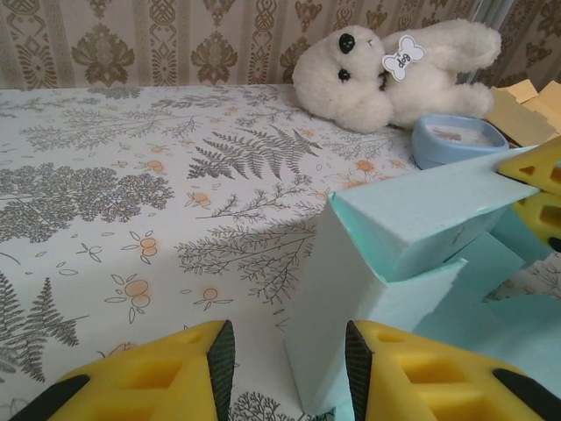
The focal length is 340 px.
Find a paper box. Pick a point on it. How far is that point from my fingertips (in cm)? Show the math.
Where the fingertips would meet: at (290, 336), depth ≈ 9.4 cm
Paper box: at (406, 246), depth ≈ 10.7 cm
Ahead = object depth - fingertip depth = 10.7 - 9.4 = 1.3 cm
Right of the fingertips ≈ 3.7 cm
Down from the fingertips ≈ -2.3 cm
Distance = √(ahead² + right² + down²) = √(1.3² + 3.7² + (-2.3)²) = 4.5 cm
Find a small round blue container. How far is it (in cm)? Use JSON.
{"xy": [433, 151], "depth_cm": 36.2}
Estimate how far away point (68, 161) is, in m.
0.280
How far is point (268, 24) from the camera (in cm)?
48.8
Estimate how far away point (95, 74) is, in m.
0.419
